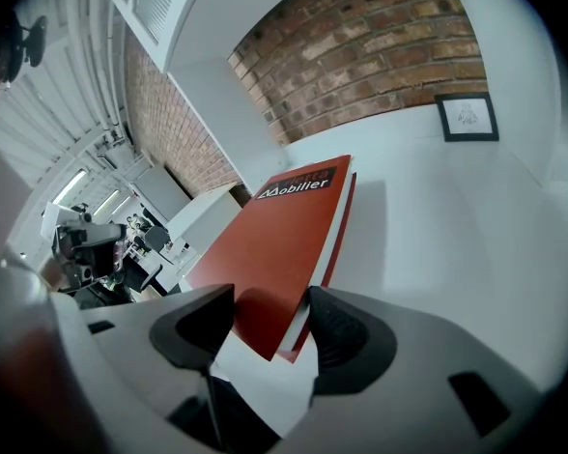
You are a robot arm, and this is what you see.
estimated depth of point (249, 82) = 43.5 cm
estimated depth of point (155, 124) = 100.7 cm
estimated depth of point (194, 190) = 179.6 cm
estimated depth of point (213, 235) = 95.7 cm
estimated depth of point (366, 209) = 22.1 cm
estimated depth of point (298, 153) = 52.7 cm
